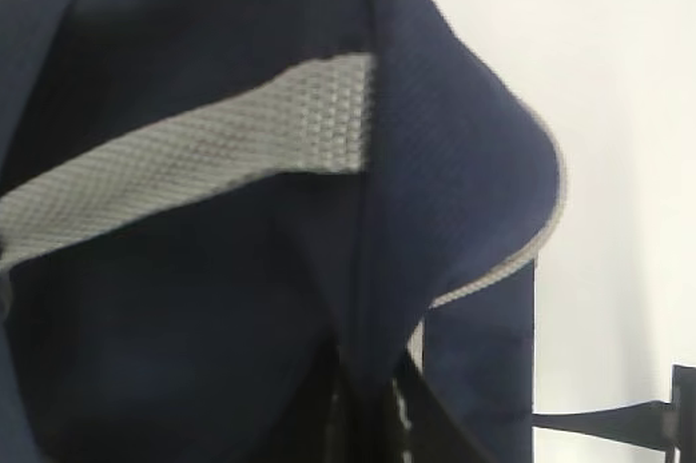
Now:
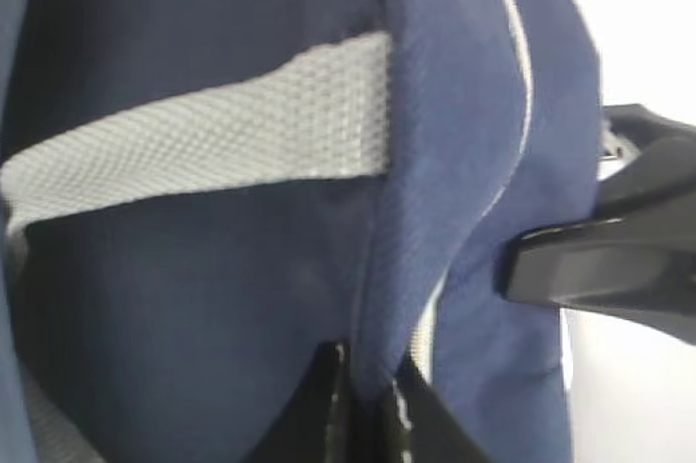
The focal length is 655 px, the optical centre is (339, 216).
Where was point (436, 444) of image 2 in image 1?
on the gripper
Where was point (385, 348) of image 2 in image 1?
moved
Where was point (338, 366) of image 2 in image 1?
on the gripper
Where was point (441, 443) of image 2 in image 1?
on the gripper
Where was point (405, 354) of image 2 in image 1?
on the gripper
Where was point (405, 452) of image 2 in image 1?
on the gripper
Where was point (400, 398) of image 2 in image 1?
on the gripper
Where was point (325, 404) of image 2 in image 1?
on the gripper
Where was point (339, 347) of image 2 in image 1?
on the gripper
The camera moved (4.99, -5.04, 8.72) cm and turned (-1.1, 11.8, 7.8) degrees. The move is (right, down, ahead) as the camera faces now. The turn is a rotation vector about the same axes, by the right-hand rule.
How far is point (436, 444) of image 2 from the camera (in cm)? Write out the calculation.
Same point in image 1: it moves with the camera, so can't triangulate
Depth by eye ≈ 8.3 cm
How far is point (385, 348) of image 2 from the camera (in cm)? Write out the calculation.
Same point in image 1: it moved, so can't triangulate
Depth by eye ≈ 9.7 cm
